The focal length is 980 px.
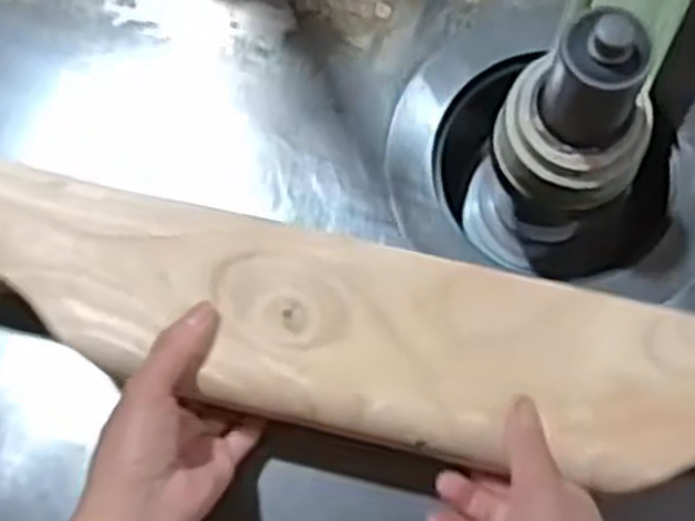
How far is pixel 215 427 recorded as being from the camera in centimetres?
55.0

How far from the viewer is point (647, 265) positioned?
0.593 metres

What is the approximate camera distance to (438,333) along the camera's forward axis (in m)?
0.504

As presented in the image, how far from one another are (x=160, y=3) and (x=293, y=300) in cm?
26.1

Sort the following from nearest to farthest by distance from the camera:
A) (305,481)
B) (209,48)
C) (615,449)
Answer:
(615,449) < (305,481) < (209,48)

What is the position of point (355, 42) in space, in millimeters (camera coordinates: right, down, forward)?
(5, -143, 646)

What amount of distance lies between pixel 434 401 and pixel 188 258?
149 millimetres

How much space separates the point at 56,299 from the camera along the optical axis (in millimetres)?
514

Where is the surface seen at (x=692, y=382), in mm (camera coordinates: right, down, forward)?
(176, 62, 490)

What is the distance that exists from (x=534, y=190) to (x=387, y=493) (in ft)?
0.635

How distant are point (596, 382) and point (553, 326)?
36mm

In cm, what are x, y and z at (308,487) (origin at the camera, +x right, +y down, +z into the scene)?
(-2.2, 13.0, 55.8)

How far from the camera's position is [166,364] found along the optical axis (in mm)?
495

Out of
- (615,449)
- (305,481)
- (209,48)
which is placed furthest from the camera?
(209,48)

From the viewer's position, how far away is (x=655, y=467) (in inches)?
18.95

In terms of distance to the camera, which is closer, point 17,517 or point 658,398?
point 658,398

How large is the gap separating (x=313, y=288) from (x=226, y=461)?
0.108 meters

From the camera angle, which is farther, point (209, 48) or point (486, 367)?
point (209, 48)

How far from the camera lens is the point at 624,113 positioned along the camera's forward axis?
1.710ft

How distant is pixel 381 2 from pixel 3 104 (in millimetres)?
253

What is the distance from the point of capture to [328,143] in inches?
24.64

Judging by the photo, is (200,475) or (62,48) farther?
(62,48)

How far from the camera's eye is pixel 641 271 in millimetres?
592
